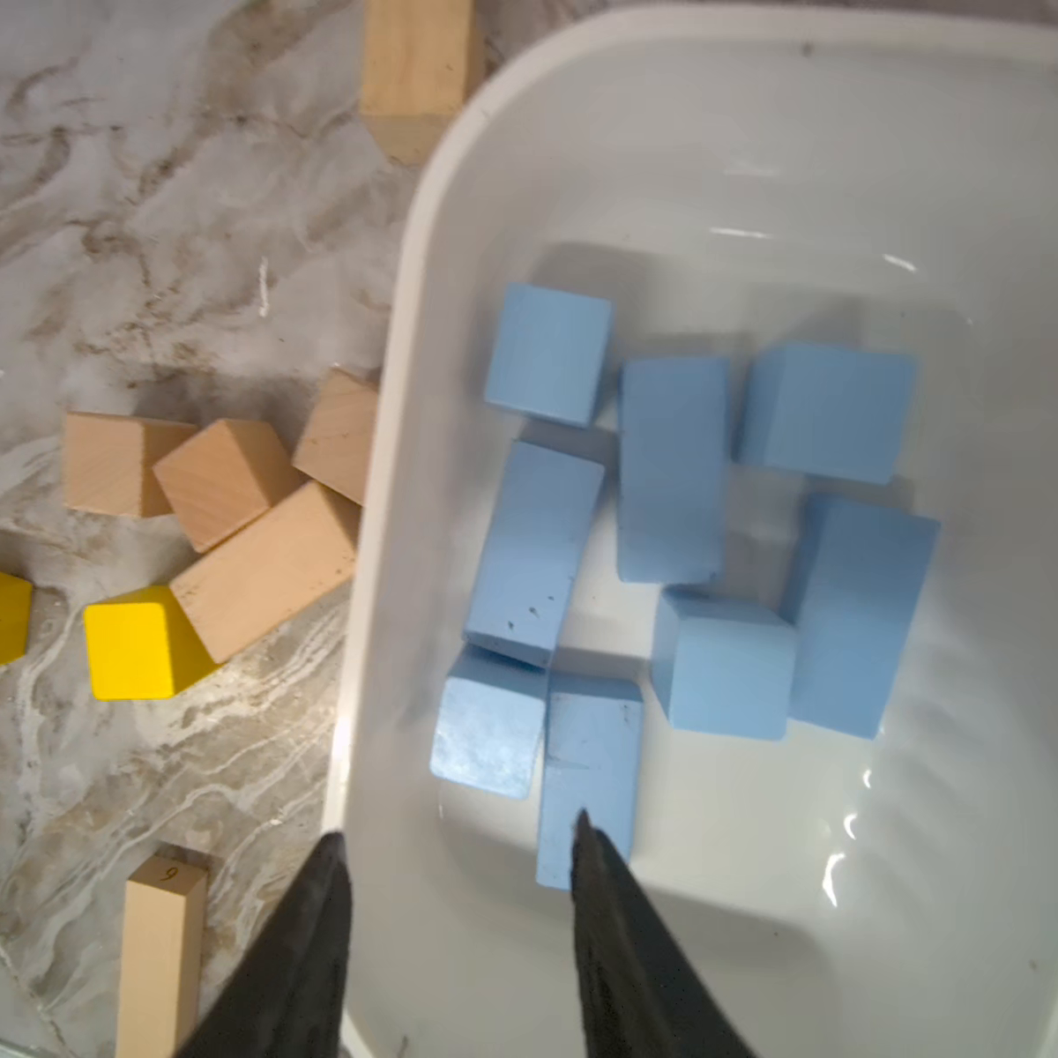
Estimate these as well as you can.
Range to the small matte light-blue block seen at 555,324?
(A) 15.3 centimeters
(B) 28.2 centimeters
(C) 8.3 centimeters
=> A
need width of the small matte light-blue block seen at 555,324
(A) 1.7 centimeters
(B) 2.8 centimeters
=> B
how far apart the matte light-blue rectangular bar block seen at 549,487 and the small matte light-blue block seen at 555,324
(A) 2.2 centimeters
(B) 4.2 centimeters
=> B
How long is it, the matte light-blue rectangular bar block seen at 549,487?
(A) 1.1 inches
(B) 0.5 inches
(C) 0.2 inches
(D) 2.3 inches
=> D
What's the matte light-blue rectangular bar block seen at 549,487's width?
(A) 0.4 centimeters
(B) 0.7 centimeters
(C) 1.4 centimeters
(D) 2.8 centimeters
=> D
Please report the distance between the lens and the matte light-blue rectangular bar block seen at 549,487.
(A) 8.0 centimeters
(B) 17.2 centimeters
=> B
